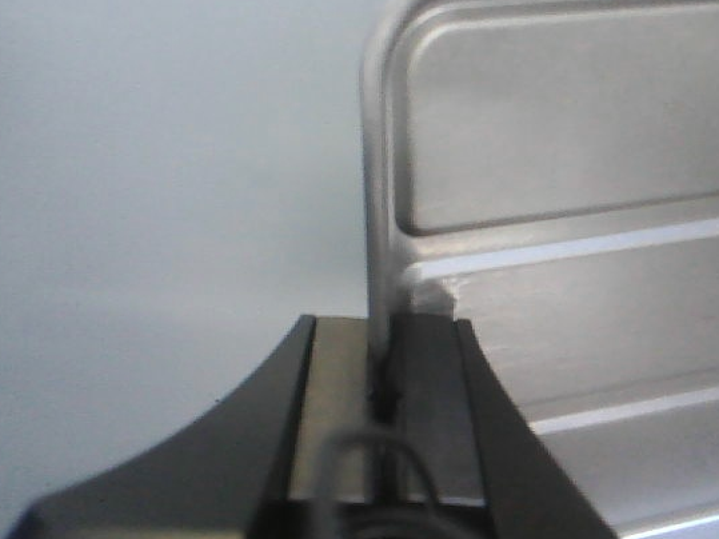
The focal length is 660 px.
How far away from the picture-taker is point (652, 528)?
0.17m

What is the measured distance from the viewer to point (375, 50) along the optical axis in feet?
0.34

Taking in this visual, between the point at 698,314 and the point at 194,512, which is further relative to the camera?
the point at 698,314

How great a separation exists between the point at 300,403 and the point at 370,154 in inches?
1.63

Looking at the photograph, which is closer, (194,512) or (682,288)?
(194,512)

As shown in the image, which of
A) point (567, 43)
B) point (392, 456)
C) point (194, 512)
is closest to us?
point (194, 512)

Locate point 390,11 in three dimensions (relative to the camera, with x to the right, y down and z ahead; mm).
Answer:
(5, -42, 105)

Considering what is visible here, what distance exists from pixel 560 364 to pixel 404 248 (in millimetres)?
54

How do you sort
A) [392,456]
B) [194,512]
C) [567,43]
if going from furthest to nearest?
[567,43] → [392,456] → [194,512]

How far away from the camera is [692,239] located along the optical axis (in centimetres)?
14.6

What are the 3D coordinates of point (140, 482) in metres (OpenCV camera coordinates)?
(-0.022, 0.021, 0.069)

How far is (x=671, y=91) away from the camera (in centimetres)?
13.2

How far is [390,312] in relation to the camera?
11.6cm

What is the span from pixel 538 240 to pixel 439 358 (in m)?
0.04

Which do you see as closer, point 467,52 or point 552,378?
point 467,52

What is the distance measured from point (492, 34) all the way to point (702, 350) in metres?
0.10

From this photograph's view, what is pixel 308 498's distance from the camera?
79mm

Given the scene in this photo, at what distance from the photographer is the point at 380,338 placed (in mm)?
111

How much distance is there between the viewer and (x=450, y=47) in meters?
0.11

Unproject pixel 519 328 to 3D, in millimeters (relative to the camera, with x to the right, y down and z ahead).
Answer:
(35, 13, 147)

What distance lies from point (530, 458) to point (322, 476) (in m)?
0.03

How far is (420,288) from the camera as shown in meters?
0.13
